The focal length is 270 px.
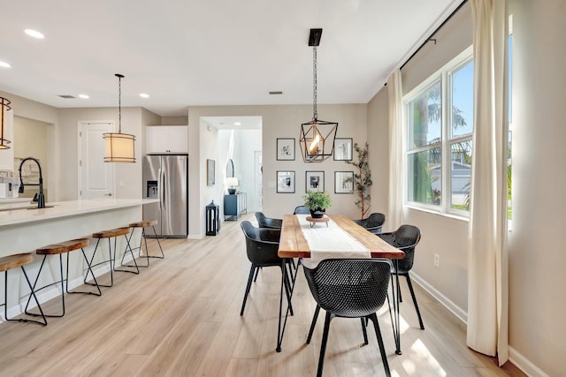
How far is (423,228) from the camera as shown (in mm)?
3195

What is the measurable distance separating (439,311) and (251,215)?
7408 millimetres

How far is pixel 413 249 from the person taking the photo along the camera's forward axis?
7.41 feet

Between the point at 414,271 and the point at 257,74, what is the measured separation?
3.46 metres

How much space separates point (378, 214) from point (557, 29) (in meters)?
2.24

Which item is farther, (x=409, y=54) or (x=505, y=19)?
(x=409, y=54)

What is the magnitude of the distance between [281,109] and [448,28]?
130 inches

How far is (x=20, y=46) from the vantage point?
3.11m

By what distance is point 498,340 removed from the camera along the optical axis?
1.81 m

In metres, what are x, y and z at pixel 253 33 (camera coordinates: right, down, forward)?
(-0.31, -1.64, 2.84)

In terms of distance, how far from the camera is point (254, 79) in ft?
13.5

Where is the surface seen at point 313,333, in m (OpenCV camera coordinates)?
(0.25, 1.18, 2.20)

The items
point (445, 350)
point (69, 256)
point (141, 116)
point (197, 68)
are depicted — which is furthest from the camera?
point (141, 116)

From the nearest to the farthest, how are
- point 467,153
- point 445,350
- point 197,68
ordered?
point 445,350 → point 467,153 → point 197,68

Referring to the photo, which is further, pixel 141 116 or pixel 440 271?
pixel 141 116

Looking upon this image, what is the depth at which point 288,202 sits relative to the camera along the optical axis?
5.50 m

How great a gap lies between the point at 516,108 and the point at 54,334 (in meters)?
3.80

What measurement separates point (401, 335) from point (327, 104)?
14.3ft

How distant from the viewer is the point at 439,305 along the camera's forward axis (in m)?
2.68

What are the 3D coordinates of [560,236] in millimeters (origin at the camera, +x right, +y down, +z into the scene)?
(1510, 260, 1474)

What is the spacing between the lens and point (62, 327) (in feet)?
7.50

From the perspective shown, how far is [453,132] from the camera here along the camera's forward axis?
270 centimetres

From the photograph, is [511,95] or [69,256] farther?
[69,256]
